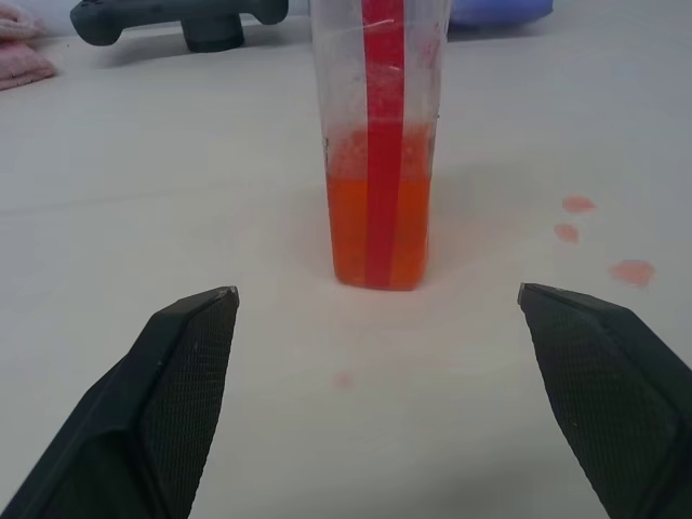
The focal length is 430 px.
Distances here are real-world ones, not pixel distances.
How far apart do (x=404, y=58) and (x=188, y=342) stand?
115 mm

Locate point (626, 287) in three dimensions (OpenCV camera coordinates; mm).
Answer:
(133, 11, 201)

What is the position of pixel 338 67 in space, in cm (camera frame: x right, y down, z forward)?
(-0.2, -6.7, 14.4)

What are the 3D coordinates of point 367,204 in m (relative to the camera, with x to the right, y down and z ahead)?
(0.008, -0.024, 0.172)

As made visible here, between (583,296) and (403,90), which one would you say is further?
(403,90)

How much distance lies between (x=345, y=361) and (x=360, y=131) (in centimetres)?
9.2

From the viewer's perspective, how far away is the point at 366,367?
175 millimetres

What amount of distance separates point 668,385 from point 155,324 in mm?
81

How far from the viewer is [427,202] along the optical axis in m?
0.175

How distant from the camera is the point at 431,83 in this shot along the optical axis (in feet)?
0.481

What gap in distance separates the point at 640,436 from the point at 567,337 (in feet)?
0.073

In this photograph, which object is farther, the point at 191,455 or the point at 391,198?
the point at 391,198

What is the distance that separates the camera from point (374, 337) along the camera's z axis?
0.612 feet

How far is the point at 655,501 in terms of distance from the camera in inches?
2.40

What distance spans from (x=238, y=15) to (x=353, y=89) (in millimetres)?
394

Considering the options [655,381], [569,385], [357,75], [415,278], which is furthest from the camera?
[415,278]

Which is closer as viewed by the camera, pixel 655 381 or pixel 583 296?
pixel 655 381

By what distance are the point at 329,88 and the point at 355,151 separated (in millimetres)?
25

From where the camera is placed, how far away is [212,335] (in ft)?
0.284

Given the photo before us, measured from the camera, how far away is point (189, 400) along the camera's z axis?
7.2 centimetres

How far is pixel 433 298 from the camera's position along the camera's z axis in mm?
201

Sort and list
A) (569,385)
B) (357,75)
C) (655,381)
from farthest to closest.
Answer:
(357,75)
(569,385)
(655,381)

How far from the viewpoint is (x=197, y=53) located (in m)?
0.480
